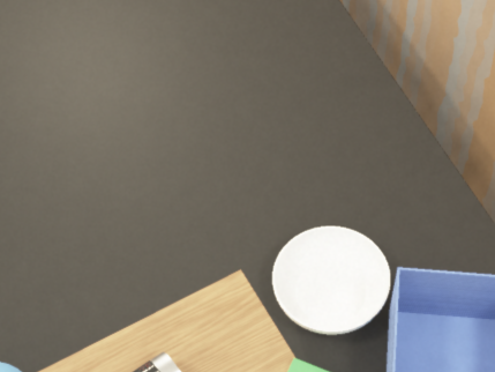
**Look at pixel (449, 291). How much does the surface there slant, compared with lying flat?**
90°.

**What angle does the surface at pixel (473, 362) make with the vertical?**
90°.

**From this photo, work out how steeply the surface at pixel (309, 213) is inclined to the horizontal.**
0°.

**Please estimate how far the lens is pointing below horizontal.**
58°.

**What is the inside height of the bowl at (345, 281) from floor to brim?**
3.0 centimeters.

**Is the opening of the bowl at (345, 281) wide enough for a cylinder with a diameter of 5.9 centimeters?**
Yes.

